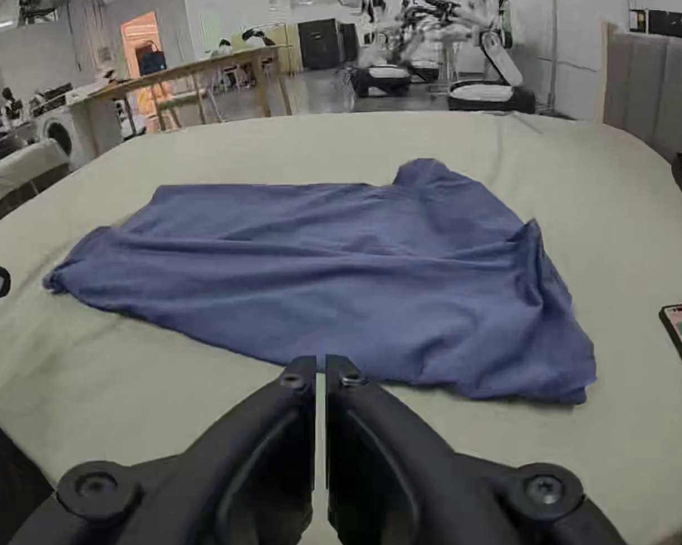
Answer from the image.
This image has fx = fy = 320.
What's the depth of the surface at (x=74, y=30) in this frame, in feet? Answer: 12.6 ft
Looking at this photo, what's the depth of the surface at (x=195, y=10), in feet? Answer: 15.3 ft
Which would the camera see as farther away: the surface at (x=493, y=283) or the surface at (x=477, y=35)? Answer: the surface at (x=477, y=35)
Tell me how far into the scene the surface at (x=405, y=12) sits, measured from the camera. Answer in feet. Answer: 9.3 ft
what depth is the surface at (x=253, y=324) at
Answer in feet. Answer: 0.9 ft
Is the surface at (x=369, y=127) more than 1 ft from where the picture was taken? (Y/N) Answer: Y
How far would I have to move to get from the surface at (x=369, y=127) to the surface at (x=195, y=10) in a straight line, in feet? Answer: 23.4 ft
